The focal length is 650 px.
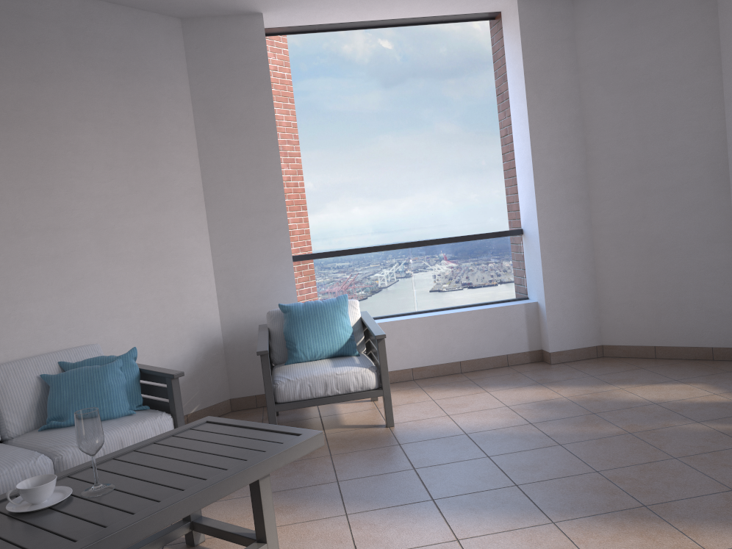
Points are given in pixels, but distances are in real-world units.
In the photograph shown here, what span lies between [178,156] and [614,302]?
3520mm

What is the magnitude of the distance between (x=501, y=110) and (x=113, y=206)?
3296mm

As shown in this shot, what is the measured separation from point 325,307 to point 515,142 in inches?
88.0

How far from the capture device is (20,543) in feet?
6.22

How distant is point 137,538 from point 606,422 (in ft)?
9.01

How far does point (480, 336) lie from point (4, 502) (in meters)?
3.76

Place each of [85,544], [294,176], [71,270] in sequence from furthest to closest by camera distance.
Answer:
[294,176]
[71,270]
[85,544]

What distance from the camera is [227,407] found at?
4.87 meters

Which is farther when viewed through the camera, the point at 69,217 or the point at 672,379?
the point at 672,379

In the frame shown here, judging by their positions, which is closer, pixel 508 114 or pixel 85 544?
pixel 85 544

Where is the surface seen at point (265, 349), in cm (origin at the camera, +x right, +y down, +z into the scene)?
(-61, 46, 396)

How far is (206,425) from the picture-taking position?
2918 mm

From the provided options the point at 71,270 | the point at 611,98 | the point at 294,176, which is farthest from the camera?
the point at 294,176

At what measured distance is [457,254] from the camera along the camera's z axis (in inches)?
214

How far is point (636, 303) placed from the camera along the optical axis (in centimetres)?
509

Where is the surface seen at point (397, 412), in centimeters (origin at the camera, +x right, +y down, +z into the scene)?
(21, 93, 440)

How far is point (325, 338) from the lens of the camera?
4.36m

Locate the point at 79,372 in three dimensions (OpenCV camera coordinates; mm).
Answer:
(-1542, 527, 3507)

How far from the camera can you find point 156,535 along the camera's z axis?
8.74 ft

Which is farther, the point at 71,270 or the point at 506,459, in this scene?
the point at 71,270

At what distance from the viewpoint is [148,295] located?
14.3ft

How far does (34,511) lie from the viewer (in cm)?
212

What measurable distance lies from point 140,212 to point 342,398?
1837 millimetres
